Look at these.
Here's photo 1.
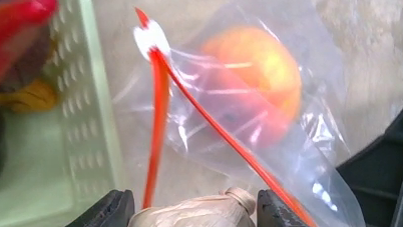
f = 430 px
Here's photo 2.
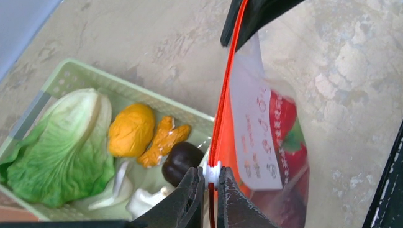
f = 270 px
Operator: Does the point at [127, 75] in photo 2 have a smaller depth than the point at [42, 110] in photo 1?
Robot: Nope.
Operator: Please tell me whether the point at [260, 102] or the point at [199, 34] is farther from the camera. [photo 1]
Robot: The point at [199, 34].
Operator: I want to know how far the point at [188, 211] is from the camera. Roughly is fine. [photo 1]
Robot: 133 mm.
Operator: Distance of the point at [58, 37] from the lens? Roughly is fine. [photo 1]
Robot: 235 mm.
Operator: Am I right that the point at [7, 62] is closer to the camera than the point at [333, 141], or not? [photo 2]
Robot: Nope.
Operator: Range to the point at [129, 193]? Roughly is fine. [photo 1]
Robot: 138 mm.
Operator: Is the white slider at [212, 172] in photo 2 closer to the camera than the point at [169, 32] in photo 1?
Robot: Yep.
